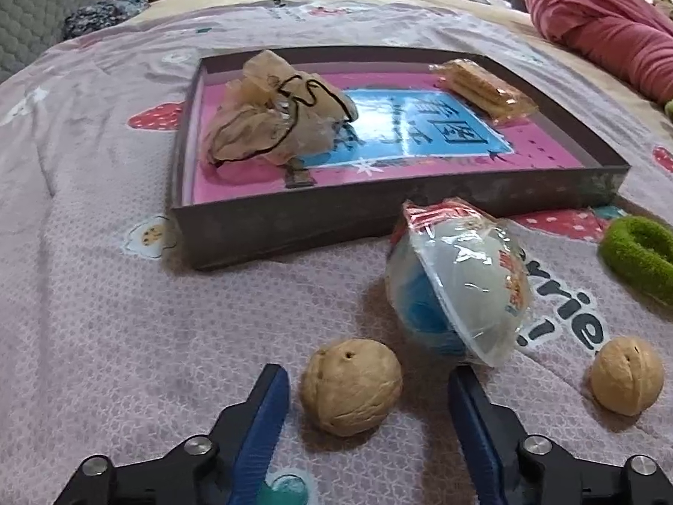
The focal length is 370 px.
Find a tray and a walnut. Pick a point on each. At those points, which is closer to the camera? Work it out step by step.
Tray: pixel (378, 216), depth ≈ 17.9 cm
Walnut: pixel (351, 386), depth ≈ 10.5 cm
Compare the depths: 10.5 < 17.9
Answer: walnut
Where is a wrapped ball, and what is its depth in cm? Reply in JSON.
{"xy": [459, 286], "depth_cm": 11.2}
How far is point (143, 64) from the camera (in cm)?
32.4
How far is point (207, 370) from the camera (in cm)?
12.3
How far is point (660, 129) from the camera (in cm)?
44.2
